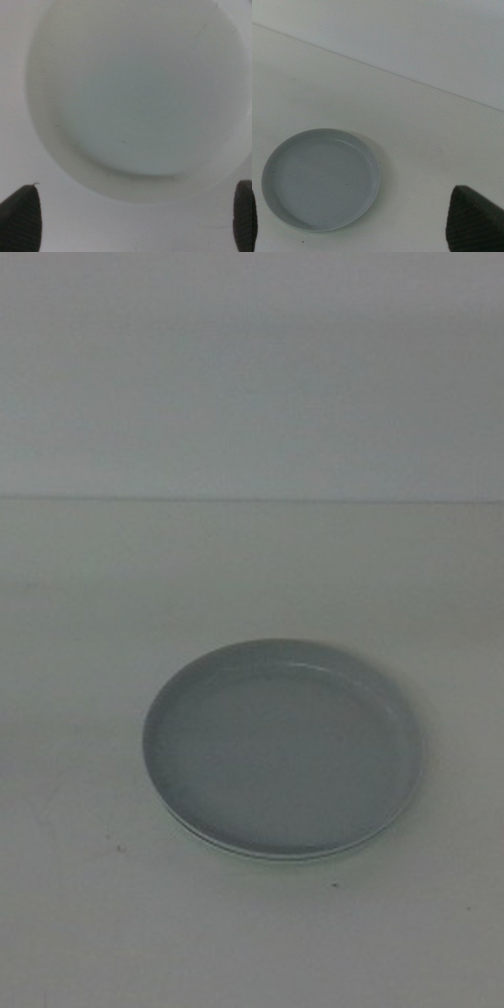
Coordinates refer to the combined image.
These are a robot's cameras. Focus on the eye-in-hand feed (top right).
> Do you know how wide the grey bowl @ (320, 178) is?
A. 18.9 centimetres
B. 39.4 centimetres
A
